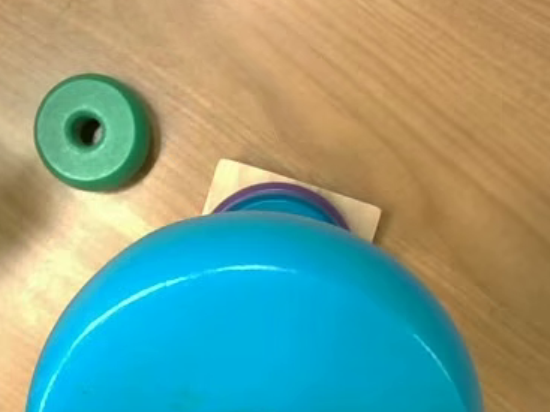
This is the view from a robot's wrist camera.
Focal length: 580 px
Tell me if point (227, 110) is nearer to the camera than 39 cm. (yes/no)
Yes
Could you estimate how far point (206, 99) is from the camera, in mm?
308 mm
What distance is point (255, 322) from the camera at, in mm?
66 mm
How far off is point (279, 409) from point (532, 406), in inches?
11.2 in
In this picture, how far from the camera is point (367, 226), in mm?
286 mm
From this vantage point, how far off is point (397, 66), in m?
0.307 m
